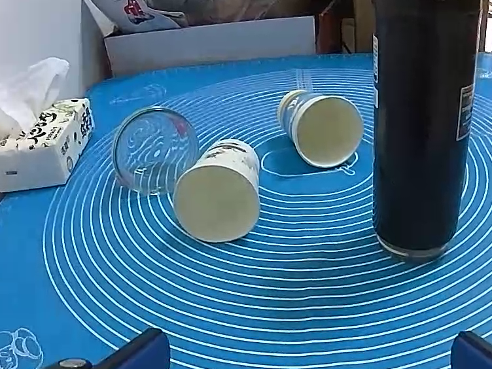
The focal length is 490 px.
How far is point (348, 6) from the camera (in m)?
0.853
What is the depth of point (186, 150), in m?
0.496
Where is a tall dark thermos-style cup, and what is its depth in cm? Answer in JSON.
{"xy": [429, 21], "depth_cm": 25.3}
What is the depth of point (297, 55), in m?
0.760
